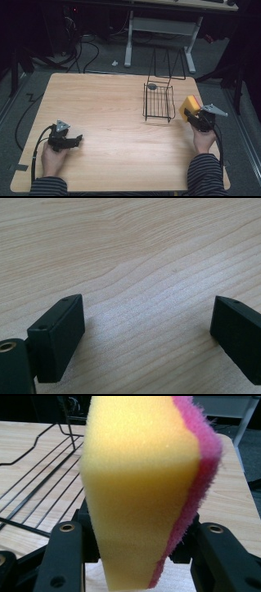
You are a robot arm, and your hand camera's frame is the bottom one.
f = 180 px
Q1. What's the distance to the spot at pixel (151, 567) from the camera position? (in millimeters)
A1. Depth: 69mm.

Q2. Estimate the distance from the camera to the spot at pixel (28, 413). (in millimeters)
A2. About 1386mm from the camera.

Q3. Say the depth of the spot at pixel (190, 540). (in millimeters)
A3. 82mm.

